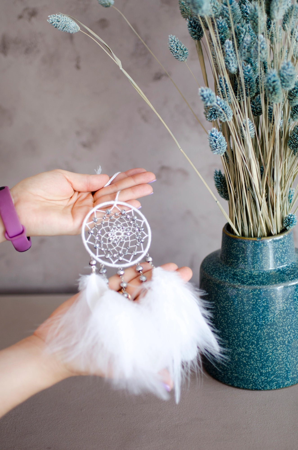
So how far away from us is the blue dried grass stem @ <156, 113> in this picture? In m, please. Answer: 0.580 meters.
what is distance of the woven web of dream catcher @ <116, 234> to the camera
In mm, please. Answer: 702 millimeters.
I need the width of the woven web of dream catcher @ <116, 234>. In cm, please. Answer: 8.8 centimeters.
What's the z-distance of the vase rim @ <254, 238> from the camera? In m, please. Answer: 0.646 meters.
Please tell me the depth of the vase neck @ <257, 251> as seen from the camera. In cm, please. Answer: 64.7 centimeters.
